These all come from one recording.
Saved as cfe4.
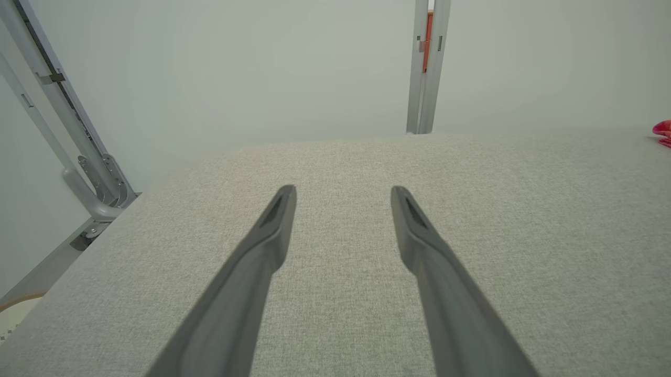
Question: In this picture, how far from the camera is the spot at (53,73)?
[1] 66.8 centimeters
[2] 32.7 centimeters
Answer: [1] 66.8 centimeters

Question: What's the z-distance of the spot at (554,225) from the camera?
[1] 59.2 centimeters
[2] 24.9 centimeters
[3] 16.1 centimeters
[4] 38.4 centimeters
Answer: [2] 24.9 centimeters

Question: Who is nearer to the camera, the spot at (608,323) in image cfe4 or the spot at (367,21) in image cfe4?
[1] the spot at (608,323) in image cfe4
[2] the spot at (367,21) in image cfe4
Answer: [1] the spot at (608,323) in image cfe4

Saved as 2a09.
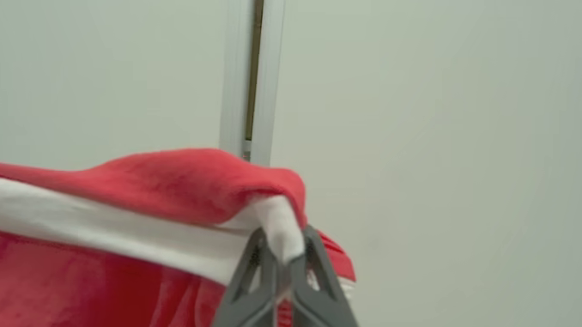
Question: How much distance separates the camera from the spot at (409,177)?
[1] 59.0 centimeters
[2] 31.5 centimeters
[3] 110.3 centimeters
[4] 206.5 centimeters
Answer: [1] 59.0 centimeters

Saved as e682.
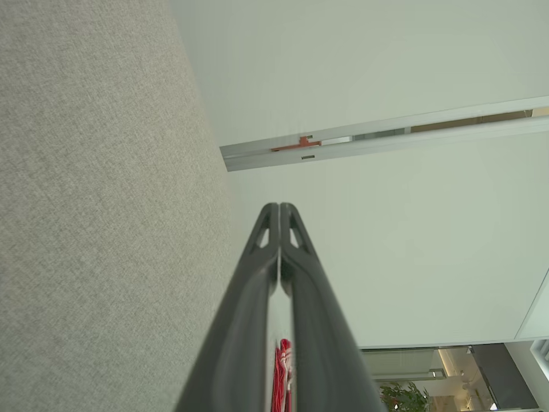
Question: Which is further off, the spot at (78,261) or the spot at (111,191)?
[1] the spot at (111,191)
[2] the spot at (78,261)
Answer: [1] the spot at (111,191)

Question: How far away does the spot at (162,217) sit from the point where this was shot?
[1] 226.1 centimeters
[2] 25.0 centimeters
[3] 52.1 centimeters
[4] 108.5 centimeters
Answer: [2] 25.0 centimeters

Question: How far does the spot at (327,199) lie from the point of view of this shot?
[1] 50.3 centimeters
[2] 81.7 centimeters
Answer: [2] 81.7 centimeters

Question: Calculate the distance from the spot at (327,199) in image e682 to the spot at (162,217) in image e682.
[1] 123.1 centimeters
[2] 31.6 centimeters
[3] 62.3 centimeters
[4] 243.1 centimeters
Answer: [3] 62.3 centimeters

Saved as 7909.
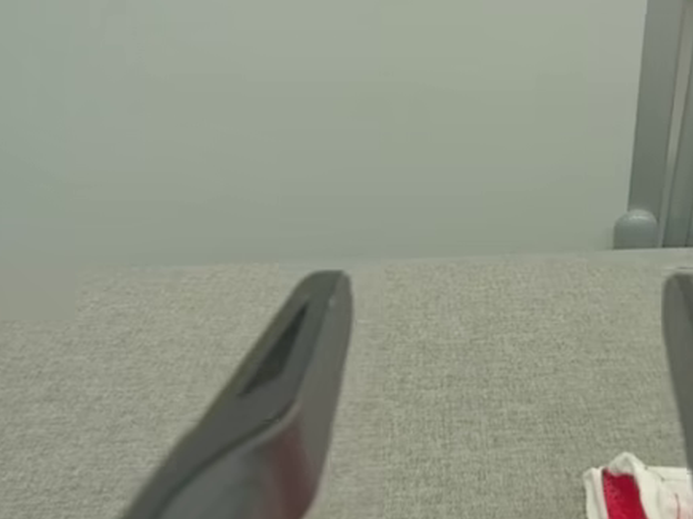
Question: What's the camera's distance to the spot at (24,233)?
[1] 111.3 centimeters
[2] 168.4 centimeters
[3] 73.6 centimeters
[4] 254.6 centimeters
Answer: [3] 73.6 centimeters

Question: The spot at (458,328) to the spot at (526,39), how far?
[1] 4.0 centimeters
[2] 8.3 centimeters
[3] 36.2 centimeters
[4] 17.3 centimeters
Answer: [3] 36.2 centimeters

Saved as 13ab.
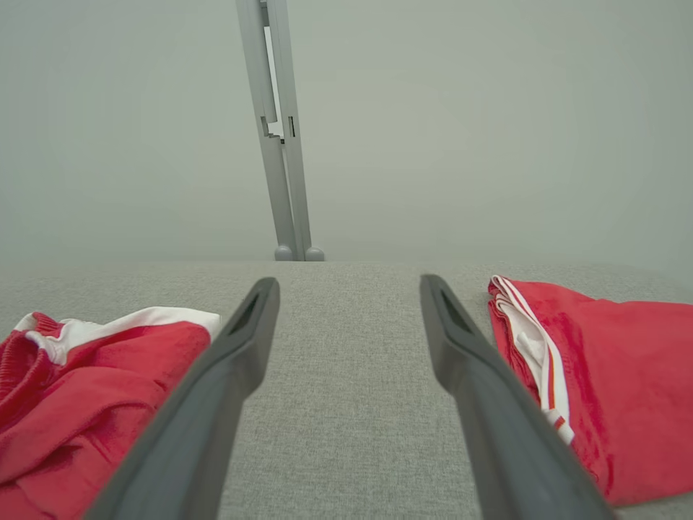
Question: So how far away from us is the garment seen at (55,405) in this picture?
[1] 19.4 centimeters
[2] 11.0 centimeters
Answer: [1] 19.4 centimeters

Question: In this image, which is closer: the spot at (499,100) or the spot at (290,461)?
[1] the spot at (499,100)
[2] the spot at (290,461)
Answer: [2] the spot at (290,461)

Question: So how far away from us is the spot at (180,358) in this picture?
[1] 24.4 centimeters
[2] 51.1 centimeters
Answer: [1] 24.4 centimeters

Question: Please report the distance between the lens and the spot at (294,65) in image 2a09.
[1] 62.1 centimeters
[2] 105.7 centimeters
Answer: [1] 62.1 centimeters

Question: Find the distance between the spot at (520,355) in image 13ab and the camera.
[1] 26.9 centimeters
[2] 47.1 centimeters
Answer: [1] 26.9 centimeters

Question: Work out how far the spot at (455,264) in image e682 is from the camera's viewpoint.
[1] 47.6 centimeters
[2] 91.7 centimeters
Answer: [2] 91.7 centimeters

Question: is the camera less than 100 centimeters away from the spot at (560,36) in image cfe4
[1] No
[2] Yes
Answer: [2] Yes

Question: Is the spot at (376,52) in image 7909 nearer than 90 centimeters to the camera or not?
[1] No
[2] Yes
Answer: [2] Yes

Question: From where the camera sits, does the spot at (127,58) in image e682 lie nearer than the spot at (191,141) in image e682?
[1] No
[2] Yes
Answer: [2] Yes

